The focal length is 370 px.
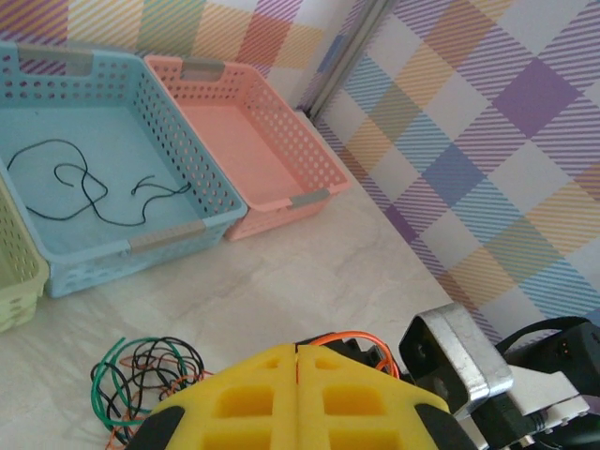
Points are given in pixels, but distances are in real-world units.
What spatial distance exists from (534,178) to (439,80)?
0.788 ft

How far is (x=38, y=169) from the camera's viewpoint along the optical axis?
1.371ft

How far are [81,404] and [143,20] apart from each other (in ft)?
1.560

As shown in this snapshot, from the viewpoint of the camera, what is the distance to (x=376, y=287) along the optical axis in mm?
573

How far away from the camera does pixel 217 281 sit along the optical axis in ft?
1.456

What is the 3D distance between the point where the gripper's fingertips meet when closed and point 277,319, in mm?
367

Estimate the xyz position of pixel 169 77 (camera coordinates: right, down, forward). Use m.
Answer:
(-0.190, -0.225, 0.554)

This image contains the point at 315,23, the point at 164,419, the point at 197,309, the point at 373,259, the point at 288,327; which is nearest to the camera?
the point at 164,419

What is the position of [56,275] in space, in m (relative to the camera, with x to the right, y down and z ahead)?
(-0.202, 0.042, 0.310)

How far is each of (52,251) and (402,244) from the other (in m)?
0.543

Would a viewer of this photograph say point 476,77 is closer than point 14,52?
No

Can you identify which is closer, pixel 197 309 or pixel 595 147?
pixel 197 309

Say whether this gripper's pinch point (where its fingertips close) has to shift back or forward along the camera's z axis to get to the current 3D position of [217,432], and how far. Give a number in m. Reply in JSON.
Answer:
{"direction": "back", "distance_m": 0.035}

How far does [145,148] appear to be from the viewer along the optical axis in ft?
1.693

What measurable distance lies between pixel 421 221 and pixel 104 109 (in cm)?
59.5

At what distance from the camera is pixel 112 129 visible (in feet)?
1.669

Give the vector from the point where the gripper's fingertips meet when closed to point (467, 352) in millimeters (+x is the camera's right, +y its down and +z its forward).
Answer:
(72, 18, 62)

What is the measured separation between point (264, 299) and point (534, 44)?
558mm

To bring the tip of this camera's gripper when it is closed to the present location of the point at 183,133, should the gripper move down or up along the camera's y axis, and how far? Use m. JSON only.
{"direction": "up", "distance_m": 0.155}

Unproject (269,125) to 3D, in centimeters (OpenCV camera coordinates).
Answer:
(-4.4, -17.9, 65.3)

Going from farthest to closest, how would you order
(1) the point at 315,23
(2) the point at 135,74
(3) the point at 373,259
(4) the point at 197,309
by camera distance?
1. (1) the point at 315,23
2. (3) the point at 373,259
3. (2) the point at 135,74
4. (4) the point at 197,309

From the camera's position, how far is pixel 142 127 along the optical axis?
20.96 inches

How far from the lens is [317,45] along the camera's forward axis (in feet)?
2.383

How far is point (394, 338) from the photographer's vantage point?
0.523 m

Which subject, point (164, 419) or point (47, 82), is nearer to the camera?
point (164, 419)

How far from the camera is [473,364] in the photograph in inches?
5.94

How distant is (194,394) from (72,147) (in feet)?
1.602
